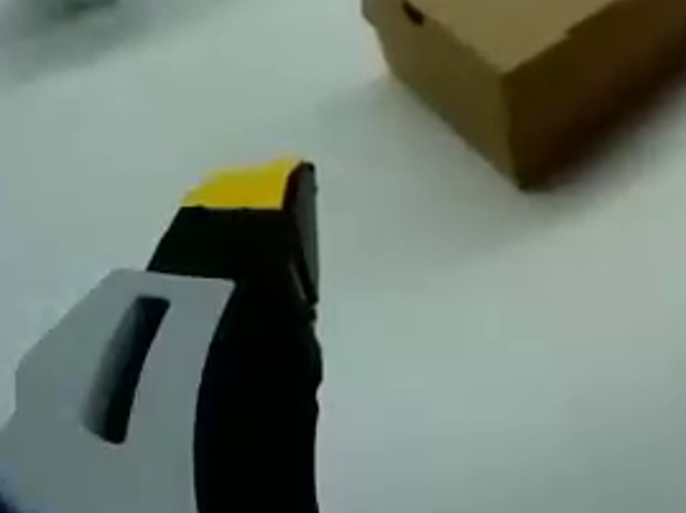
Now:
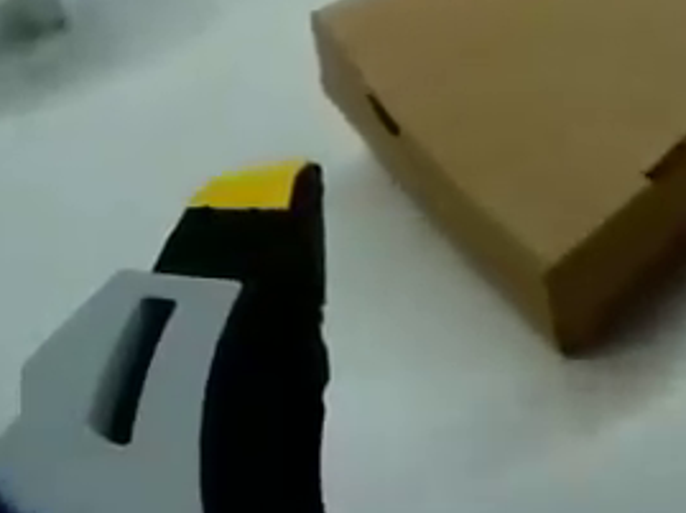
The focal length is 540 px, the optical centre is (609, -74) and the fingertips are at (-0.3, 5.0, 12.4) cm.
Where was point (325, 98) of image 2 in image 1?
[362, 21]
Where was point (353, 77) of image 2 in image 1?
out of view
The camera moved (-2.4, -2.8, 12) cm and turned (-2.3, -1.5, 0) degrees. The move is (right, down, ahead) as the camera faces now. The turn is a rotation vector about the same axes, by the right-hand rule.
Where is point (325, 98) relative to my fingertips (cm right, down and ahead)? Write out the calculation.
In image 1: (362, 21)
Lens distortion: too large to triangulate
Estimated depth ≈ 27.9 cm
Right of the camera ≈ -17.0 cm
Down from the camera ≈ 10.3 cm
From the fingertips = (right, down, depth) - fingertips = (-17.0, 10.3, 27.9) - (-0.3, 5.0, 12.4) = (-16.7, 5.3, 15.5) cm
If I closed now, would that point be between the fingertips? no
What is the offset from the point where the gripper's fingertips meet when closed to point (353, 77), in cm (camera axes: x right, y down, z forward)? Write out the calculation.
In image 1: out of view, so can't triangulate
Estimated depth ≈ 17.9 cm
Right of the camera ≈ -9.5 cm
Down from the camera ≈ 5.6 cm
From the fingertips = (right, down, depth) - fingertips = (-9.5, 5.6, 17.9) - (-0.3, 5.0, 12.4) = (-9.2, 0.6, 5.5) cm
If I closed now, would that point be between the fingertips? no
